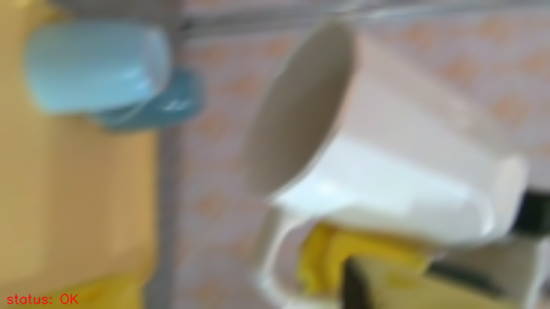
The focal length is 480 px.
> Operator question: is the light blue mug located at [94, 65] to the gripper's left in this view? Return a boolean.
true
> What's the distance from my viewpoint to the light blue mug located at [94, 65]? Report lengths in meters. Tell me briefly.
The camera sees the light blue mug located at [94, 65] at a depth of 0.390 m.
